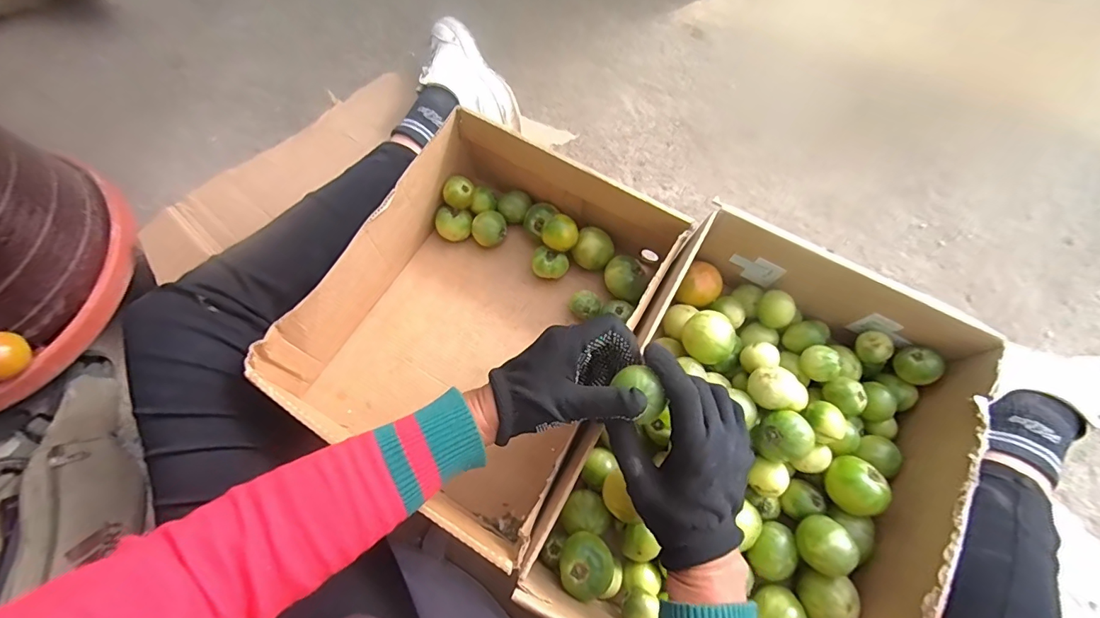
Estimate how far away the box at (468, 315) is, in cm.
46.5
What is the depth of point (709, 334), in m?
0.418
